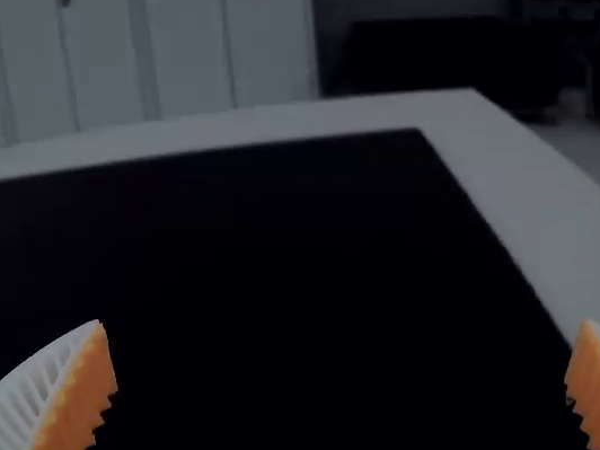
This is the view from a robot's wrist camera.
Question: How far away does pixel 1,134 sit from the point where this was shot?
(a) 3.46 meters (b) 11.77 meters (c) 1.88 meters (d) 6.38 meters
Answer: (a) 3.46 meters

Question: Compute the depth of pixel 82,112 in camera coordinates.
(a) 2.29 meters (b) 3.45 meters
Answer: (b) 3.45 meters

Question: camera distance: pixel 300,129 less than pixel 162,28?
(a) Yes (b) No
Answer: (a) Yes

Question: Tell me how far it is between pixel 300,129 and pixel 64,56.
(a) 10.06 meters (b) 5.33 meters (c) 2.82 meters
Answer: (c) 2.82 meters

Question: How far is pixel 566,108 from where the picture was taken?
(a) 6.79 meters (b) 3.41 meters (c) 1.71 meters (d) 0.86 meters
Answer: (b) 3.41 meters

